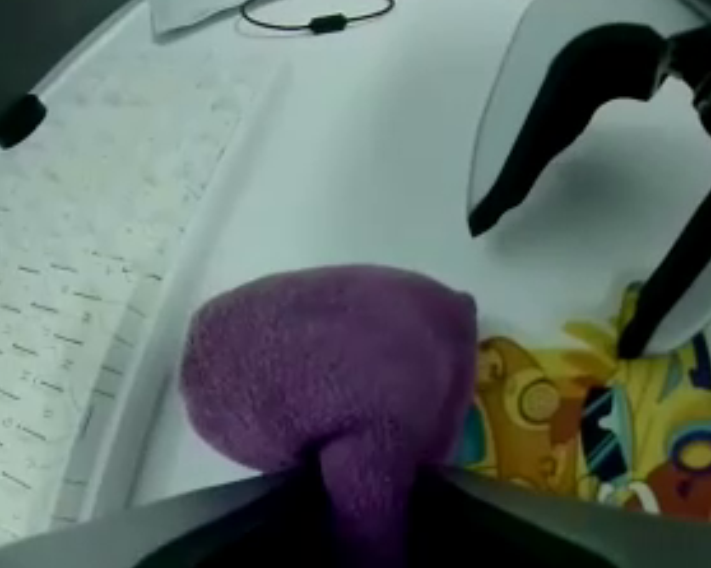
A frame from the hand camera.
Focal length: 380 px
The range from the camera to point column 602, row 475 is 113 millimeters.
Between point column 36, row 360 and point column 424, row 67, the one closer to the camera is point column 36, row 360.
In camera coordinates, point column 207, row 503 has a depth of 72 millimeters.
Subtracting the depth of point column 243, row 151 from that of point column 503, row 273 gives -33 millimeters.
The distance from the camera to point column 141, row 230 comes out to 151 millimeters.
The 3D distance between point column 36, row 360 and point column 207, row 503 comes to 104 millimeters.
